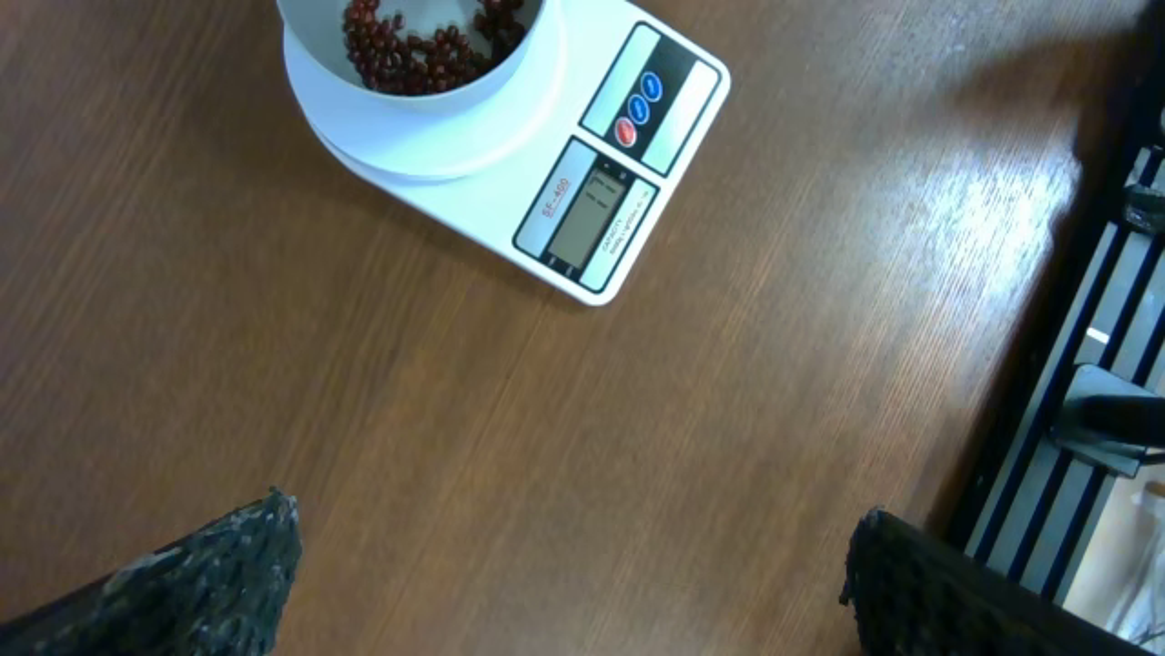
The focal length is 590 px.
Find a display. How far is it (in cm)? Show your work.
Location: (588, 217)
Opposite edges: (564, 259), (611, 177)
Size in the image = sqrt((611 - 564)^2 + (259 - 177)^2) = 95 px
True size ≈ 5.1 cm
Depth = focal length * true size / size in the image = 590 * 5.1 / 95 = 31.7 cm
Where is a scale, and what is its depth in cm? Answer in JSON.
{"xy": [543, 170], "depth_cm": 31.4}
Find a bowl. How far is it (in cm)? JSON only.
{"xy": [304, 28], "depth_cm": 26.0}
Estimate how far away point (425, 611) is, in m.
0.323
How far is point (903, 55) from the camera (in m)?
0.345
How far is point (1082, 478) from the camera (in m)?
0.320
